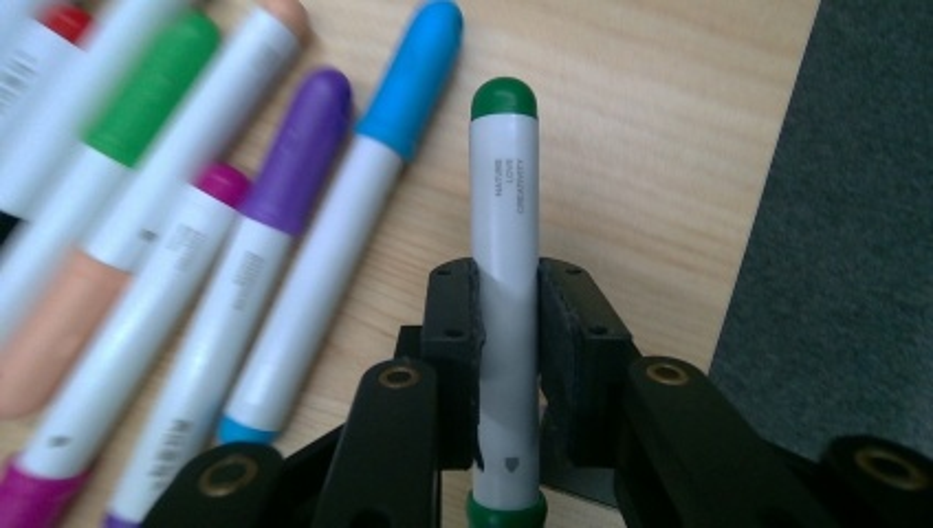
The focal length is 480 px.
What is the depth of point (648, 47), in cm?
14.8
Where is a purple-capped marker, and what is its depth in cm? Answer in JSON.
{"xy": [315, 124], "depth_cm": 13.0}
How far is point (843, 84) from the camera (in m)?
0.819
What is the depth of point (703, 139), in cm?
14.5
